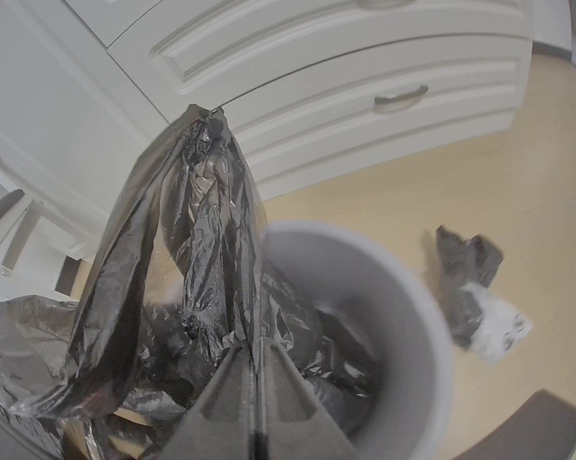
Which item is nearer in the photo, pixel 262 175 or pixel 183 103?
pixel 183 103

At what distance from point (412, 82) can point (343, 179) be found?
248 millimetres

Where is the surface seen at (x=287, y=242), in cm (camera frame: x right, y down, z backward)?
(-0.1, 1.1, -17.2)

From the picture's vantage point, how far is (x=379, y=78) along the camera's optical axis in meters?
0.292

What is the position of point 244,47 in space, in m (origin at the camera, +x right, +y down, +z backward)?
(-0.050, -0.257, -0.228)

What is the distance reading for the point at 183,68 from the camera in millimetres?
230

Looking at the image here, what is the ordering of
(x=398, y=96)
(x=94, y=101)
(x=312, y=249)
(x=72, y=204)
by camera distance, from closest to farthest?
(x=312, y=249), (x=94, y=101), (x=398, y=96), (x=72, y=204)

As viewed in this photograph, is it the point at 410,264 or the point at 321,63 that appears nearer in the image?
the point at 321,63

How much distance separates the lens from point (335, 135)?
379mm

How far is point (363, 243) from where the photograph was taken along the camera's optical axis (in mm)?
140

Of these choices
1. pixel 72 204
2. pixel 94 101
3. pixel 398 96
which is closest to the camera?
pixel 94 101

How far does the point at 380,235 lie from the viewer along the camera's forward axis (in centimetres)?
38.5

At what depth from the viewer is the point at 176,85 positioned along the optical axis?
24.7 cm

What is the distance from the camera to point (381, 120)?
1.185 feet

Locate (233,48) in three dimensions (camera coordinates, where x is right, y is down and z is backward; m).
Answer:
(-0.065, -0.256, -0.226)

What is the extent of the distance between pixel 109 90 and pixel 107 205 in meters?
0.320

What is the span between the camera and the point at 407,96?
314 mm

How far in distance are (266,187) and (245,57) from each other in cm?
28.1

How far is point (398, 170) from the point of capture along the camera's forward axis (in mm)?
442

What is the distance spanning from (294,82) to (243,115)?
10.0cm

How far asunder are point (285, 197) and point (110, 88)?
42.4 centimetres

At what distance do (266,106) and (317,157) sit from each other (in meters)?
0.152
